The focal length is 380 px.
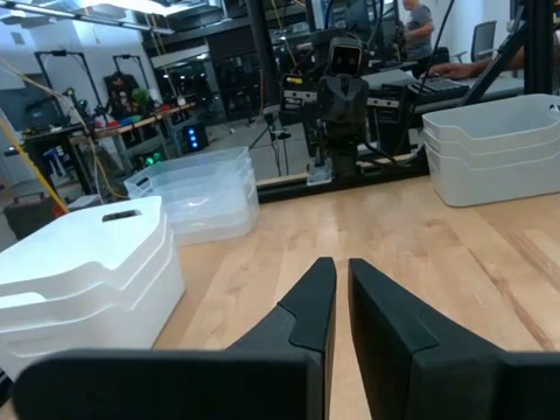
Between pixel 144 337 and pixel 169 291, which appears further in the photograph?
pixel 169 291

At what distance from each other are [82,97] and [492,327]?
4.939m

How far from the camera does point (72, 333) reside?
333 millimetres

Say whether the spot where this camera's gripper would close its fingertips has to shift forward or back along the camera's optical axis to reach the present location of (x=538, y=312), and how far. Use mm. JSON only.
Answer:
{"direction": "forward", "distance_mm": 204}

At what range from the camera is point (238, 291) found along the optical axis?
0.477m

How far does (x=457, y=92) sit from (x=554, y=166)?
0.585 meters

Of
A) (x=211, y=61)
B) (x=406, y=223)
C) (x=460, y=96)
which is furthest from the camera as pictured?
(x=211, y=61)

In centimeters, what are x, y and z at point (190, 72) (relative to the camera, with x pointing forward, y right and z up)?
(453.9, -104.6, 161.7)

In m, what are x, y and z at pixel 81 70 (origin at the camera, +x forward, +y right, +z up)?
(4.390, -2.233, 1.569)

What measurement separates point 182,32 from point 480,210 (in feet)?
15.422

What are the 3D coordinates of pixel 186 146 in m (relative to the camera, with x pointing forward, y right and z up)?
(4.498, -1.089, 0.741)

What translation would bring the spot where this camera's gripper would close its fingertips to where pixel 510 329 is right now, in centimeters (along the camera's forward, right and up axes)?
(19.6, 17.7, -8.1)

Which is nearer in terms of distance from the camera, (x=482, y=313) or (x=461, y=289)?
(x=482, y=313)

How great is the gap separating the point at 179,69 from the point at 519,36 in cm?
445.1

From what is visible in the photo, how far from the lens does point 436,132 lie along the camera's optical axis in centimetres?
53.4

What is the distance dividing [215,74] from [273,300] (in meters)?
4.401

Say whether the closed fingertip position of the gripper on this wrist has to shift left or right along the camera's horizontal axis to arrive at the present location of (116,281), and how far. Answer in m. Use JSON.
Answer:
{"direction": "left", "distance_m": 0.167}

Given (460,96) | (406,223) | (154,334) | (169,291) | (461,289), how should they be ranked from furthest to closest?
(460,96) → (406,223) → (169,291) → (154,334) → (461,289)

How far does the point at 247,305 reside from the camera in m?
0.440

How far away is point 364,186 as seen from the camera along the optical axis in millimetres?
735

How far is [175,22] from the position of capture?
4484 millimetres

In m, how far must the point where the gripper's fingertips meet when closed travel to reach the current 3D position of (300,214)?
0.563

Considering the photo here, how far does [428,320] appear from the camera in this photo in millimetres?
66

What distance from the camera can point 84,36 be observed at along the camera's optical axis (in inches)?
179.89

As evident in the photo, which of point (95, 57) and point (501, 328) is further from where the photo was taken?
point (95, 57)

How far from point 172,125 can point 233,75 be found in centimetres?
92.5

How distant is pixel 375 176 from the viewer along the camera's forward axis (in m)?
0.728
